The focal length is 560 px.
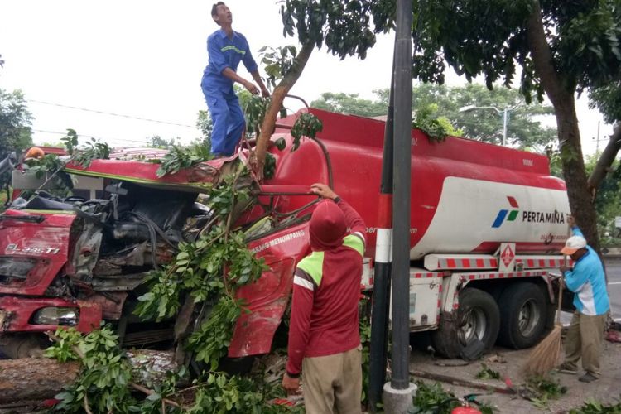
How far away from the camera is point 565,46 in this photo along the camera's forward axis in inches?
221

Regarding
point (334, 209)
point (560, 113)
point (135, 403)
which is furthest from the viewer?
point (560, 113)

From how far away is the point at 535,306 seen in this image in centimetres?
764

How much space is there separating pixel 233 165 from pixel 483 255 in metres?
3.64

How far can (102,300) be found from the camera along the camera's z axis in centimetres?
439

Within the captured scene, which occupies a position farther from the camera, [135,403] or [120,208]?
[120,208]

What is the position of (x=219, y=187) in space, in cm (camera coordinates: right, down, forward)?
(-74, -16, 455)

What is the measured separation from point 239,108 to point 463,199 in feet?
8.87

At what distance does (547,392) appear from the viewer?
525 cm

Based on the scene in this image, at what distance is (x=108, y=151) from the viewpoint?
5.11 meters

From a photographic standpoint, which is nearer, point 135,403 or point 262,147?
point 135,403

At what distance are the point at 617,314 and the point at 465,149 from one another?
573 centimetres

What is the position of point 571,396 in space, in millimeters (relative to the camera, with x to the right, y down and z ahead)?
(2462, 1783, 5234)

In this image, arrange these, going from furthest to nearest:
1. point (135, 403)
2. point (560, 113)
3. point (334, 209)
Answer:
1. point (560, 113)
2. point (135, 403)
3. point (334, 209)

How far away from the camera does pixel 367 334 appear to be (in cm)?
476

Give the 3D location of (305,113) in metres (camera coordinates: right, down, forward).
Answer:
(-0.05, -0.82, 4.91)

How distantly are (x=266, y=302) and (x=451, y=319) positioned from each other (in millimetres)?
2877

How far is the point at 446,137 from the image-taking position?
6535mm

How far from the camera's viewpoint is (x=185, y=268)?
163 inches

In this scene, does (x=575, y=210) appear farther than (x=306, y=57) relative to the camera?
Yes

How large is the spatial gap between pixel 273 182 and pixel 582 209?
3960mm

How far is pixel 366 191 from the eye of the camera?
5.32 meters

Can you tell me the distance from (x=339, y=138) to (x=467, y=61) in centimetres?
191
